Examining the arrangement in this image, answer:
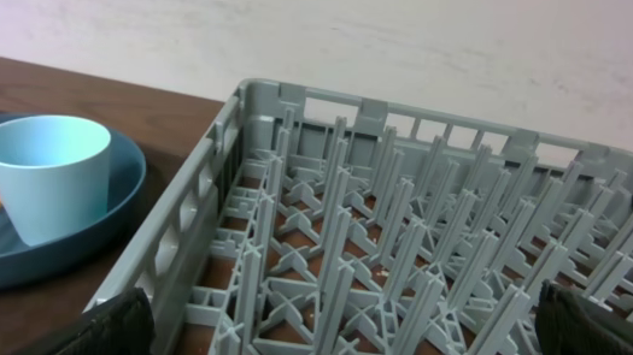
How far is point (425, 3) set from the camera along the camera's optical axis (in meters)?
0.524

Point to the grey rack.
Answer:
[351,240]

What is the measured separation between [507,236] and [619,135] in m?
0.395

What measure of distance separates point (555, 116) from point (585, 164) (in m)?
0.141

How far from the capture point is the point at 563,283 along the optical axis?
1.207 feet

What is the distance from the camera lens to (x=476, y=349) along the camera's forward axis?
0.852ft

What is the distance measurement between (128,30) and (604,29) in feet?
2.214

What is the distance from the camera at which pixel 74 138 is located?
1.026ft

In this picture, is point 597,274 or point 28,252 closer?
point 28,252

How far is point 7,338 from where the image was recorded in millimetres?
246

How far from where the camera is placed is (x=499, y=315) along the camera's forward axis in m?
0.241

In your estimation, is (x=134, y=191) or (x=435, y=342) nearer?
(x=435, y=342)

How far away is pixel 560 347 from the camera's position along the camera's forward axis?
77mm

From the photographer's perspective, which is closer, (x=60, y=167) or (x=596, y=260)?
(x=60, y=167)

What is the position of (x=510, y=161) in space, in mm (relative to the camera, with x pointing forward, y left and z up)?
(466, -237, 19)

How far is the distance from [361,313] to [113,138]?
0.280 metres

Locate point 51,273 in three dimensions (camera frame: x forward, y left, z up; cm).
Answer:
(27.8, 18.4, -6.7)

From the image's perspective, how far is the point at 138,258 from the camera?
19.1 cm
